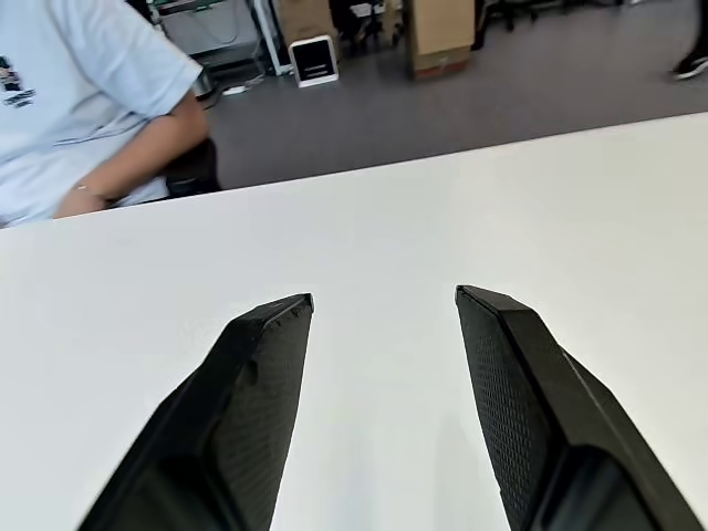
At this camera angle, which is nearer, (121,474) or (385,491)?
(121,474)

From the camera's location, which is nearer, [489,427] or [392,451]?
[489,427]

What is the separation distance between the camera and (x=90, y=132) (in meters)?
0.627

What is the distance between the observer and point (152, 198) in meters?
0.674

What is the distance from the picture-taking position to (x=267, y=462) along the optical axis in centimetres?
6.7

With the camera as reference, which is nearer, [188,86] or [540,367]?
[540,367]

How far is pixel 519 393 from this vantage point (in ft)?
0.201

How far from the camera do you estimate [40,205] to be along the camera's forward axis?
0.638 meters

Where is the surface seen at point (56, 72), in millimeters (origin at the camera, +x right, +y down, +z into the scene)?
(-524, -362, 560)

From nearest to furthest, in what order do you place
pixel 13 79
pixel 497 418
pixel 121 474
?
pixel 121 474 → pixel 497 418 → pixel 13 79

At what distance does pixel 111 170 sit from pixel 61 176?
0.095 metres

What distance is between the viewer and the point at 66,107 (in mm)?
588

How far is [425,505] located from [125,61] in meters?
0.803

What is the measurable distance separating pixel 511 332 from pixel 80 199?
31.79 inches

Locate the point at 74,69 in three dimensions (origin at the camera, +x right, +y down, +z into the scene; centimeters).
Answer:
(-50.3, -37.4, 57.3)

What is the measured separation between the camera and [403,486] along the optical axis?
15.7 centimetres

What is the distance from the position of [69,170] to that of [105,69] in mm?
199

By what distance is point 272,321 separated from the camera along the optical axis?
74mm

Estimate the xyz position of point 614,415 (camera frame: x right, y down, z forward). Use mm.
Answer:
(42, 22, 56)

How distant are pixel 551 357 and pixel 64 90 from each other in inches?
32.96

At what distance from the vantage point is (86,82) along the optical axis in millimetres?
594

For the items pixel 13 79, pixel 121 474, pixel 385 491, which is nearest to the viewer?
pixel 121 474

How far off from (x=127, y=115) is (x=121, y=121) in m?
0.017
